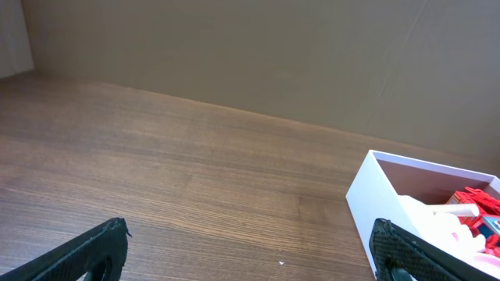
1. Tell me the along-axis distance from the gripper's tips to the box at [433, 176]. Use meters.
0.239 m.
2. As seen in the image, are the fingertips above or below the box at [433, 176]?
Below.
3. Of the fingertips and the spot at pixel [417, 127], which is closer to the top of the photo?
The spot at pixel [417, 127].
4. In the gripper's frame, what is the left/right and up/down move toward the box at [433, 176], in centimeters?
26.9 cm to the right; 13.7 cm down.
